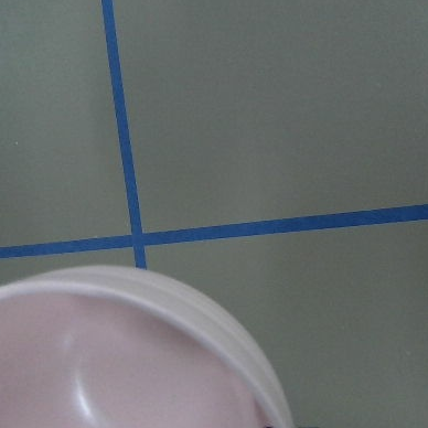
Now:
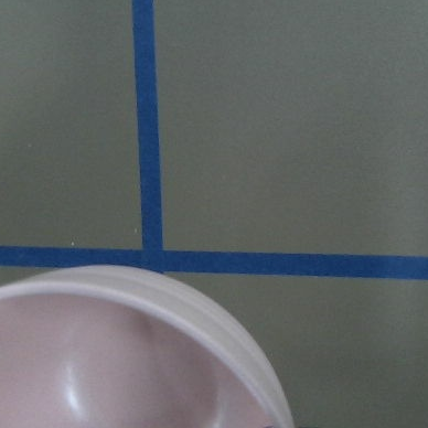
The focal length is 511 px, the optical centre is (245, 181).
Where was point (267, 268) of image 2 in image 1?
[198, 238]
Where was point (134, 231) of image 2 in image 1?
[126, 224]
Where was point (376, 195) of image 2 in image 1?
[251, 188]
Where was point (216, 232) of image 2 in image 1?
[169, 220]
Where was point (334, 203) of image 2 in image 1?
[230, 195]
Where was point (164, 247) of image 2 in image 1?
[144, 230]
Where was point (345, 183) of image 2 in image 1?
[234, 183]
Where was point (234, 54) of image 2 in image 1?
[169, 118]
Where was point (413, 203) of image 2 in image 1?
[271, 190]
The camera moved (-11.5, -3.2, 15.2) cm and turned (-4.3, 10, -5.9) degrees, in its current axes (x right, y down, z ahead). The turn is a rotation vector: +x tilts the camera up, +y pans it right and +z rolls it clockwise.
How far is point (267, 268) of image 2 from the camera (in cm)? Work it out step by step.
Match in image 1: (198, 238)
Lens distortion: small
Without the rotation = (198, 238) rotated by (4.3, -10, 5.9) degrees = (102, 191)
Disparity in x = 102 - 267 = -165 px
Pixels from centre = 102 - 245 = -143 px
Depth = (focal length × move right - pixels from centre × move ahead) / disparity = (511 × (-11.5) - (-143) × 15.2) / (-165) = (-5876.5 - (-2173.6)) / (-165) = -3702.9 / (-165) = 22.4 cm
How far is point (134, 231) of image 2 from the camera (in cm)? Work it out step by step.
Match in image 1: (126, 224)
Lens distortion: small
Without the rotation = (126, 224) rotated by (4.3, -10, 5.9) degrees = (25, 169)
Disparity in x = 25 - 134 = -109 px
Pixels from centre = 25 - 245 = -220 px
Depth = (focal length × move right - pixels from centre × move ahead) / disparity = (511 × (-11.5) - (-220) × 15.2) / (-109) = (-5876.5 - (-3344)) / (-109) = -2532.5 / (-109) = 23.2 cm
